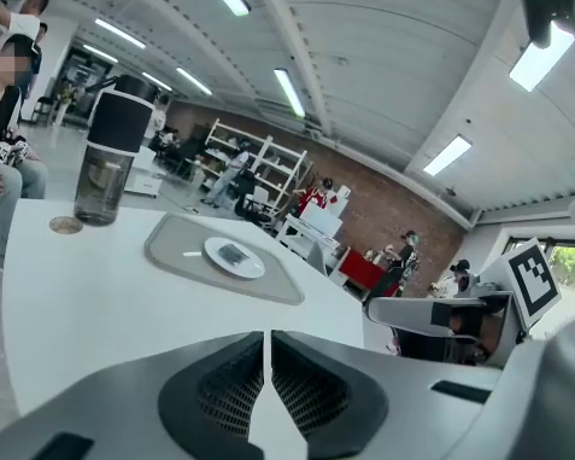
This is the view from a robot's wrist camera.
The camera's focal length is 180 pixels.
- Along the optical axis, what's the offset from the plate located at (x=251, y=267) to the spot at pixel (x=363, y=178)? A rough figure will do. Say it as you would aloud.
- three hundred forty-eight centimetres
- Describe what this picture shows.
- A gripper is held over a white table with a clear and black container, a small round disc and a grey tray holding a plate, in a large workshop-like room with people and shelves in the background.
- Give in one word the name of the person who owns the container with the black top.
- Unknown
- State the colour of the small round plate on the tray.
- The plate is white.
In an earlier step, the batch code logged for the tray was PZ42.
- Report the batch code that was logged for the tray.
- PZ42
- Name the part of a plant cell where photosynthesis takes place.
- The chloroplast
